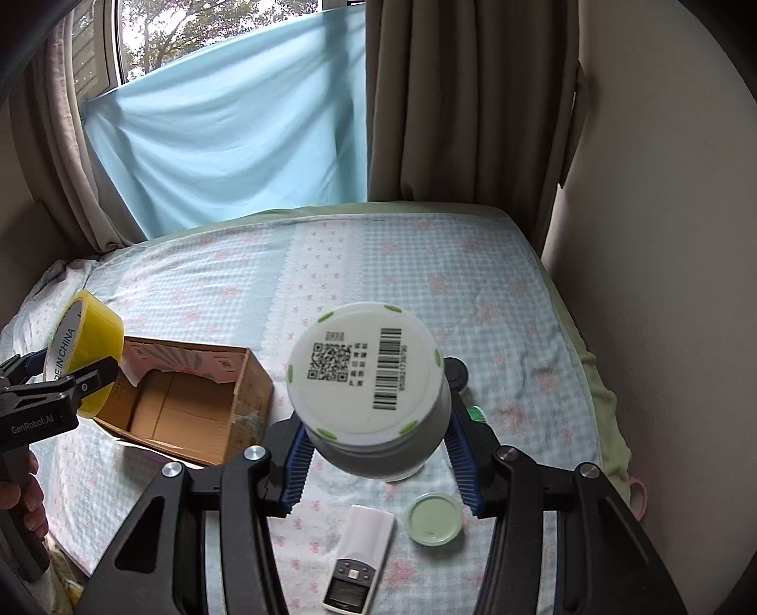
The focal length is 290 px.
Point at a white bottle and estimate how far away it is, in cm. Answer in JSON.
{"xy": [366, 373], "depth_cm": 7.9}
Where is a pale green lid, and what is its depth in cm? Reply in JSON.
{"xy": [435, 518], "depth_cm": 28.1}
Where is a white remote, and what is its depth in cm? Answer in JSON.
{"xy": [359, 553], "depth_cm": 27.0}
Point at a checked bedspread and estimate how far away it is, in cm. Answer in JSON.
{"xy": [473, 293], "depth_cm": 49.2}
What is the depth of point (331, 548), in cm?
29.3
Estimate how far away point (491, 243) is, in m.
0.558
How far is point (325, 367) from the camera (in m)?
0.082
